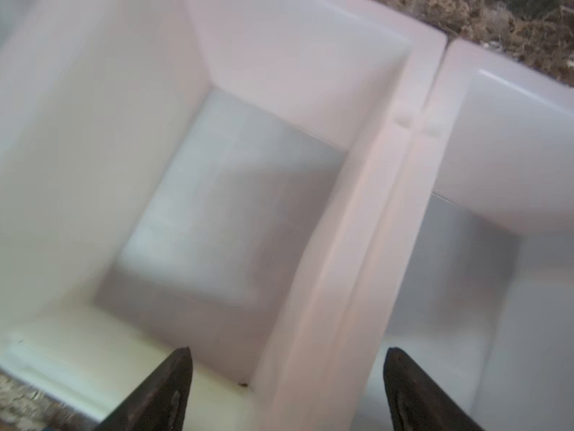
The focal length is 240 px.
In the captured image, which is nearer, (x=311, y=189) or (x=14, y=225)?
(x=14, y=225)

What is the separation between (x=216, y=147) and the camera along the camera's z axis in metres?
0.154

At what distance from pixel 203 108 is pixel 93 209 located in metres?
0.085

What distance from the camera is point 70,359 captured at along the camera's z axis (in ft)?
0.313

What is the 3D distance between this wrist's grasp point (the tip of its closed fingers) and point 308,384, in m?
0.028

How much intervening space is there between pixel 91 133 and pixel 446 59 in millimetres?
136

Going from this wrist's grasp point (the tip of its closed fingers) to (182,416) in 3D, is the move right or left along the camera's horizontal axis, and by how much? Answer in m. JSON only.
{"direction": "left", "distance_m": 0.035}

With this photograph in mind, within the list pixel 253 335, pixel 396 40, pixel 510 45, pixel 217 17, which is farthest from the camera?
pixel 510 45

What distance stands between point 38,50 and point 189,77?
0.217 feet

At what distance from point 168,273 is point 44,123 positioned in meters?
0.085

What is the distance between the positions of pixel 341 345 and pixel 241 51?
133 mm

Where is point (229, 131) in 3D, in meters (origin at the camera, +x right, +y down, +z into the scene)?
(-0.037, -0.050, 0.156)

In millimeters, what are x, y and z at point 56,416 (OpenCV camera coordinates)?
(-126, 102, 127)

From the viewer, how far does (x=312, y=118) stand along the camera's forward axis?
14.7 centimetres

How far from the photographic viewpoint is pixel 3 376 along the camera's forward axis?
130 millimetres

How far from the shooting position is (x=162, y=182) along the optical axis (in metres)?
0.149

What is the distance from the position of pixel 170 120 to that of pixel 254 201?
6.3 centimetres

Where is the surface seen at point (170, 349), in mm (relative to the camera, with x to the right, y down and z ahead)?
(-65, 70, 133)

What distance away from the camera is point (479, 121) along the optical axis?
0.322 ft

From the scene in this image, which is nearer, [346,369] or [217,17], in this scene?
[346,369]

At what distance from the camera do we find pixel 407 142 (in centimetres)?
8.1

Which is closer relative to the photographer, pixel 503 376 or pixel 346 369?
pixel 346 369

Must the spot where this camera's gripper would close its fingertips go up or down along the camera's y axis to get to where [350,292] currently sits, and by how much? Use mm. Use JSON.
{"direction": "up", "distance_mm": 32}

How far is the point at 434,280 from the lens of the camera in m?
0.148

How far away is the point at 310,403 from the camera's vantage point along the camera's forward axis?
0.067 meters

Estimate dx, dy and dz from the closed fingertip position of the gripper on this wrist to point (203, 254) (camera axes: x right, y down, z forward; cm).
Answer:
(-4.8, -3.2, 4.9)

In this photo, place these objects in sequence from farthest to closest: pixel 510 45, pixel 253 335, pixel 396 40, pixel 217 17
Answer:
pixel 510 45 > pixel 253 335 > pixel 217 17 > pixel 396 40
